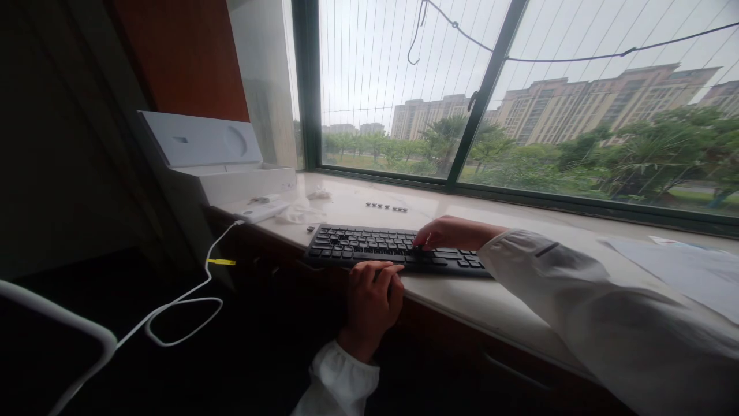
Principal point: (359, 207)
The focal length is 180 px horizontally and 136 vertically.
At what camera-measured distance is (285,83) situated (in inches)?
68.20

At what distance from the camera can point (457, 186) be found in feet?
2.802

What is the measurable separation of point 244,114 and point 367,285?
3.251 ft

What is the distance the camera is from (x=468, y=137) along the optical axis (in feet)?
2.372

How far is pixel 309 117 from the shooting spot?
1.110 meters

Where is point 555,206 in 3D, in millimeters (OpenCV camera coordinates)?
(798, -5, 727)

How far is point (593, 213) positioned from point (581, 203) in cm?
7.1

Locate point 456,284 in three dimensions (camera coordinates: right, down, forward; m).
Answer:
(0.155, 0.165, 0.288)

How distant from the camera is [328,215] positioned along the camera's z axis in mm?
538

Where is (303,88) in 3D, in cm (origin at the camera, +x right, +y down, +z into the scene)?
(-33.0, -91.9, 104.8)

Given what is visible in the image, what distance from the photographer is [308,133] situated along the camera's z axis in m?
1.183

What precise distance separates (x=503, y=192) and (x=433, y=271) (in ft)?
2.265

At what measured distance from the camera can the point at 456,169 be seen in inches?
31.77

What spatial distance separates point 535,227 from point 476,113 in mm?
589

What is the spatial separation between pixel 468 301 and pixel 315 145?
1.308 meters

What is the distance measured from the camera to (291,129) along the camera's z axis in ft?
6.438

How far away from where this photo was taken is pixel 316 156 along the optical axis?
127.7cm

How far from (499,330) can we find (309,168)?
1360mm
